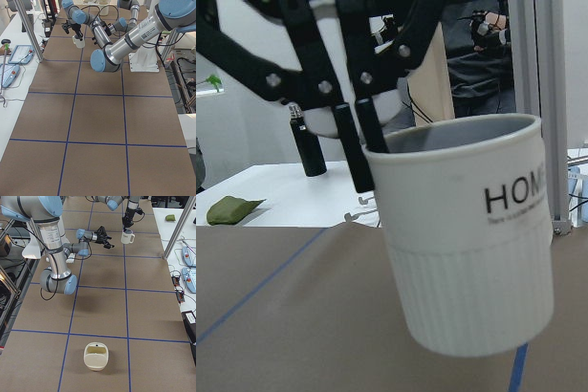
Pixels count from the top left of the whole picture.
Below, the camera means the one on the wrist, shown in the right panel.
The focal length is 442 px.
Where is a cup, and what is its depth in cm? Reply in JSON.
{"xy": [472, 247], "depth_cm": 25.4}
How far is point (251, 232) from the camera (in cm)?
82.6
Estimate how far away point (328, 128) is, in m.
0.245
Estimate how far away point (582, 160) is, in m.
1.034
